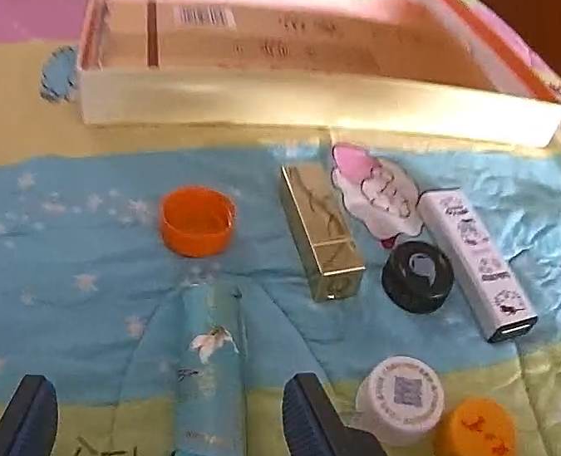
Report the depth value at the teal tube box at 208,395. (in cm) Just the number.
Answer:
15.2
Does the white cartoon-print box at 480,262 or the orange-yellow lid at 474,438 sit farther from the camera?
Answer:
white cartoon-print box
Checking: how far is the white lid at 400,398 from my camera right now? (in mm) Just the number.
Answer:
161
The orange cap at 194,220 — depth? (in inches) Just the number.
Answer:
8.1
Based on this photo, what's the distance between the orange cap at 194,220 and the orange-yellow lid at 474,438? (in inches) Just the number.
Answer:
5.3
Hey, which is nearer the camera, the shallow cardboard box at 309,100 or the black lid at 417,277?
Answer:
black lid
